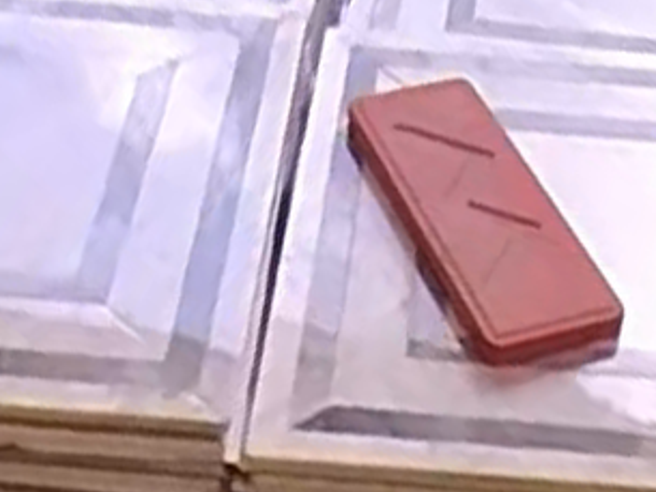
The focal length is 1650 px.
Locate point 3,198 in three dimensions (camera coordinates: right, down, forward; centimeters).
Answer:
(-19.9, -2.9, 103.7)

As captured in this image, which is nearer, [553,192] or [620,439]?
[620,439]

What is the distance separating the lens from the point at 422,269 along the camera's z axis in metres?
0.990

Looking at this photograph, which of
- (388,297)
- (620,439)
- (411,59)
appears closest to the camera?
(620,439)

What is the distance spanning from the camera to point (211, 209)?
3.401 ft

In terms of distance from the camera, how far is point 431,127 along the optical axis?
1088mm

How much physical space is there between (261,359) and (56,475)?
127mm

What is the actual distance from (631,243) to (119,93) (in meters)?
0.362

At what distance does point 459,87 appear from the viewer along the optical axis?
1.129 m

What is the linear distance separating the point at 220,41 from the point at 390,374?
1.123 feet

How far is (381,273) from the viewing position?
39.22 inches

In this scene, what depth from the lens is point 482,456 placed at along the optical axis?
34.49 inches

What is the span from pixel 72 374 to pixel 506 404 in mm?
236

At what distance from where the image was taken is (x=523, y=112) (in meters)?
1.131

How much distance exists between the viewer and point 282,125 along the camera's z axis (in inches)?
43.05

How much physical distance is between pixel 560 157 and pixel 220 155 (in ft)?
0.726

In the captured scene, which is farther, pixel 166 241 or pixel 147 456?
pixel 166 241

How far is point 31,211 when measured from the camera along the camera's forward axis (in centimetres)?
102.5

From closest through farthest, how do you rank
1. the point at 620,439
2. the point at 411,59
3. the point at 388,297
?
the point at 620,439
the point at 388,297
the point at 411,59

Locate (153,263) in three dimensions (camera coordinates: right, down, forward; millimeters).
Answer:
(-101, 10, 977)

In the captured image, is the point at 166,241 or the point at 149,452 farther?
the point at 166,241

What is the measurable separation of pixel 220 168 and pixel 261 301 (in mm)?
126

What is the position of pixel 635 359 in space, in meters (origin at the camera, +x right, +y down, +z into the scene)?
(0.179, 0.067, 0.949)
